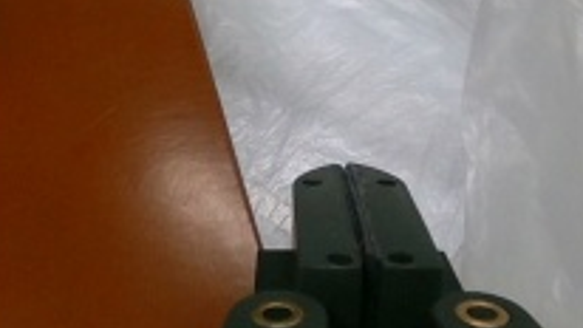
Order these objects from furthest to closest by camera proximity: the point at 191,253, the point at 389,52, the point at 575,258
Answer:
the point at 389,52 → the point at 575,258 → the point at 191,253

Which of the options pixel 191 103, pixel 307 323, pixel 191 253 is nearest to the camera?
pixel 307 323

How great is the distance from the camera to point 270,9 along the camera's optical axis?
8.55 inches

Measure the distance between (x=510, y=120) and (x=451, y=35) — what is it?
4.1cm

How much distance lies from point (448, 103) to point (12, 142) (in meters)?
0.122

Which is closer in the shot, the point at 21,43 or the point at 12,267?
the point at 12,267

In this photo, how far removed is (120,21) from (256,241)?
0.069 metres

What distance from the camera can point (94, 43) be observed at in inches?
5.23

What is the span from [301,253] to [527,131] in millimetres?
116

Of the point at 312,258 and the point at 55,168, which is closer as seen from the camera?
the point at 312,258

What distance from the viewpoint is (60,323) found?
95 mm

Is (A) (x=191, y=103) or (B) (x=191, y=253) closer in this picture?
(B) (x=191, y=253)

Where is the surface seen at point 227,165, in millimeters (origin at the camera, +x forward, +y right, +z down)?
(103, -11, 0)

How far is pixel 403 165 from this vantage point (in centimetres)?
17.2

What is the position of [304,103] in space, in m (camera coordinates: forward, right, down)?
(0.189, 0.004, -0.018)

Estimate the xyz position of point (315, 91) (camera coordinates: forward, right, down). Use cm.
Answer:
(19.1, 0.7, -2.2)

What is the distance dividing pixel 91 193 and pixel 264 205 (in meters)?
0.063

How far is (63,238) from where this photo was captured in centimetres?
10.4

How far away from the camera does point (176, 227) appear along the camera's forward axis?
105 millimetres

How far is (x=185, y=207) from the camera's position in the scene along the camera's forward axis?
0.350 ft

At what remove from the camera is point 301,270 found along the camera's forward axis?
7.7 cm

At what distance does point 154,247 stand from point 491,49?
0.134 m

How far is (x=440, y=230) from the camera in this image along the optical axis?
0.517ft
